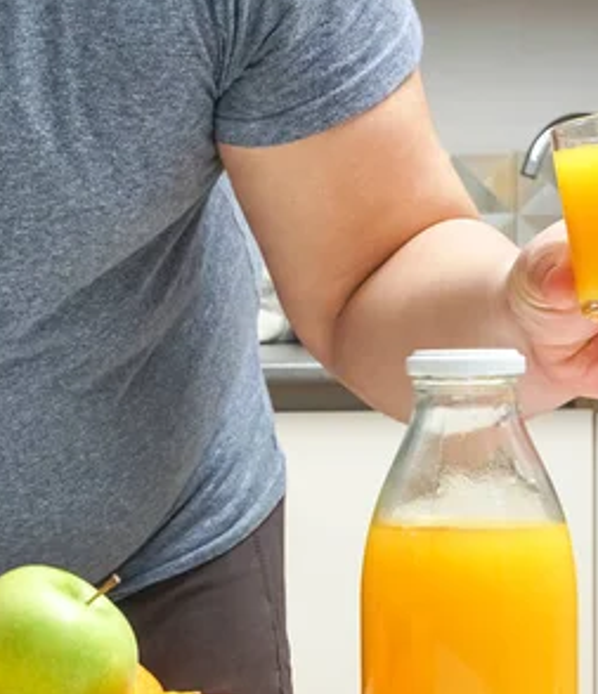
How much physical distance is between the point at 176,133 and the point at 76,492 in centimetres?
26

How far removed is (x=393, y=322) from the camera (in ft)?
4.12

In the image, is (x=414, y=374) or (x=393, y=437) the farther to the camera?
(x=393, y=437)

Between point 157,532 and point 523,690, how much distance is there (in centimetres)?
70

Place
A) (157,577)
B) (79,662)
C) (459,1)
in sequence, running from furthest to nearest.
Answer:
(459,1), (157,577), (79,662)

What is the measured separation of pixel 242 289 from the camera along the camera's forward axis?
4.80 ft

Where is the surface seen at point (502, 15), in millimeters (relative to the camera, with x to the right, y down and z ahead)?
(319, -522, 3065)

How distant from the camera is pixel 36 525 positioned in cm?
129

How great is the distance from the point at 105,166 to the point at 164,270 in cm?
14

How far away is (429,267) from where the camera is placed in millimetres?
1239

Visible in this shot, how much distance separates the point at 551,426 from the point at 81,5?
1372 millimetres

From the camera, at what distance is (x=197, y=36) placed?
1201 mm

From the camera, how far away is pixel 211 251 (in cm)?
140

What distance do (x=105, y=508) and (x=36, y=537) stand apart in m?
0.05

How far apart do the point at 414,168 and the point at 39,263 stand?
10.0 inches

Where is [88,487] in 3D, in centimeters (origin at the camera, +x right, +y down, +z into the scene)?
(-14, 10, 131)

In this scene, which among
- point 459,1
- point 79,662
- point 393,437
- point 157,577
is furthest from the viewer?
point 459,1

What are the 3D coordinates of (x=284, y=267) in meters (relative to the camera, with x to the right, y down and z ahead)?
(-0.01, -0.05, 1.33)

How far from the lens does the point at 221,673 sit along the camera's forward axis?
4.77 ft

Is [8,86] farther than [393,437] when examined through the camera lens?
No

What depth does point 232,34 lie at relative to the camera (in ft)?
3.97

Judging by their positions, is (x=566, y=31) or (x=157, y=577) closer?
(x=157, y=577)

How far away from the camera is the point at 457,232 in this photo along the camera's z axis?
1262 millimetres
